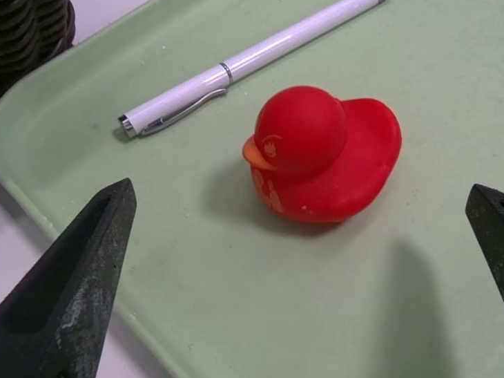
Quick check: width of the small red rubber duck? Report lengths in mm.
about 47 mm
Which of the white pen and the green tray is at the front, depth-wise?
the green tray
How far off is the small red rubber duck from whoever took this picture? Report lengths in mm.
about 126 mm
